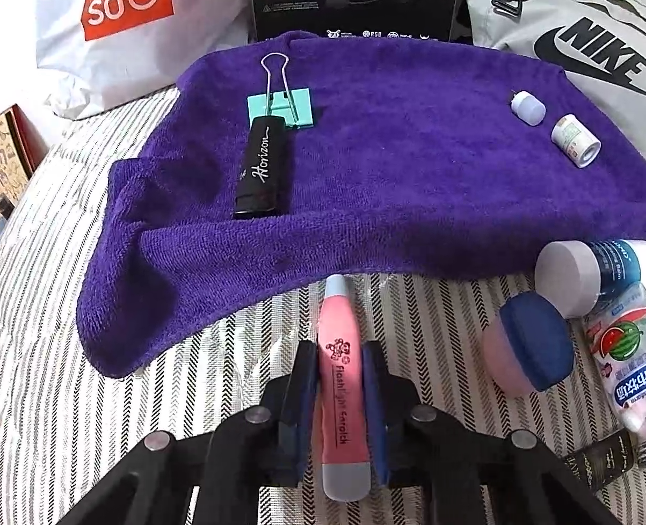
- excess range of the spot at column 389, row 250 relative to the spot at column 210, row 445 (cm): 6.4
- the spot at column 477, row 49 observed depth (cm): 23.2
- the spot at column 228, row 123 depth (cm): 20.7
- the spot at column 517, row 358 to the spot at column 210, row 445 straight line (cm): 9.6
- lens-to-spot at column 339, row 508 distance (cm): 9.3
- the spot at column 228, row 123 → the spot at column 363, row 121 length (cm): 9.2
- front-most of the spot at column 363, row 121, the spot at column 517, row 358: spot at column 517, row 358
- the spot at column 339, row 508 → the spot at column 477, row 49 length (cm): 34.3
